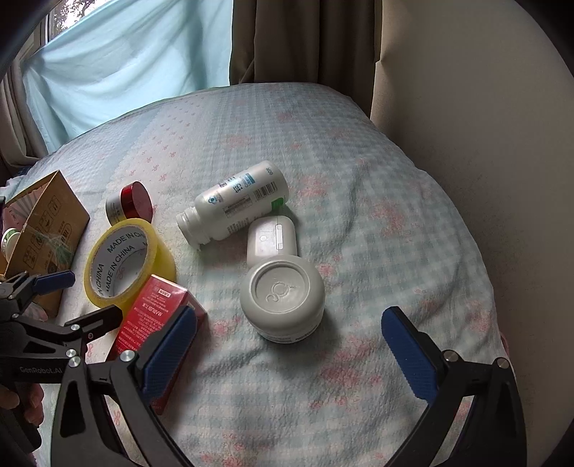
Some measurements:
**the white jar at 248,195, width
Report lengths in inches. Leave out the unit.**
1.8

